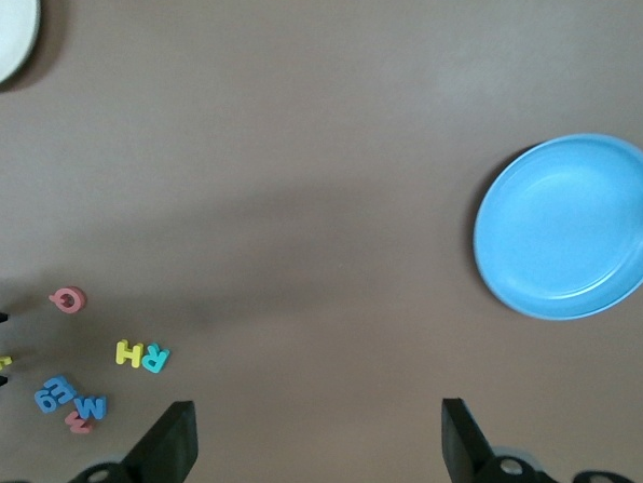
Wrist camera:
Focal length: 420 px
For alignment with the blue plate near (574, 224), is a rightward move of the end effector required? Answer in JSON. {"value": true}
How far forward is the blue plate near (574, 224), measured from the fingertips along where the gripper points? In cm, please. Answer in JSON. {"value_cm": 29}
